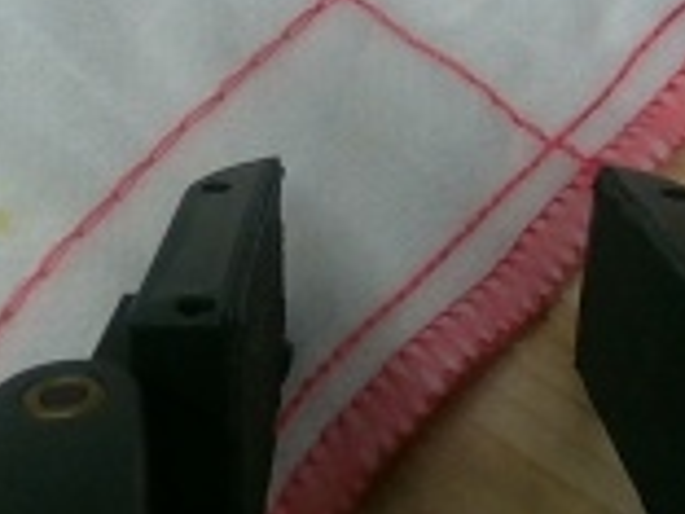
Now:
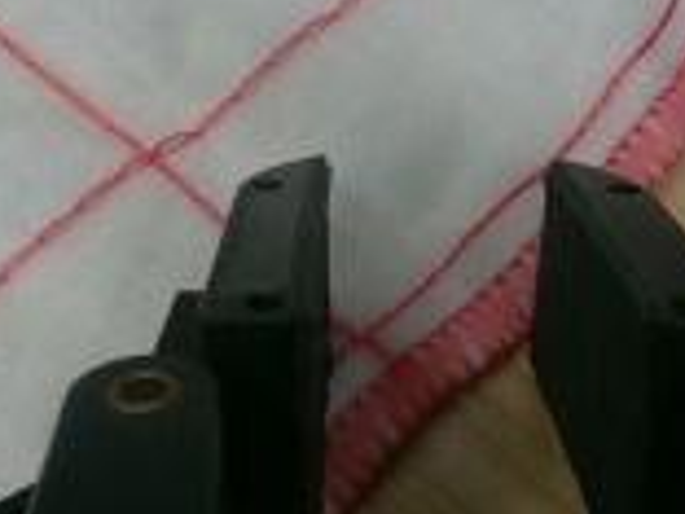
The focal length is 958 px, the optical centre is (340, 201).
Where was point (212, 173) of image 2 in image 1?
[399, 3]
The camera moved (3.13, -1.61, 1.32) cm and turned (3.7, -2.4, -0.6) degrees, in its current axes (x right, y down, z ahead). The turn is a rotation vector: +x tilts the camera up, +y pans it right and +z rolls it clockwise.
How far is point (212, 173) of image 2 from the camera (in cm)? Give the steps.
In image 1: (399, 3)
Lens distortion: small
Without the rotation = (399, 3) rotated by (-3.7, 2.4, 0.6) degrees = (440, 67)
Parallax in x = 440 − 212 = 228 px
Pixels from centre = 440 − 340 = 100 px
Depth = (focal length × move right − pixels from centre × move ahead) / parallax = (958 × 3.13 − 100 × 1.32) / 228 = (2998.54 − 132) / 228 = 2866.54 / 228 = 12.6 cm
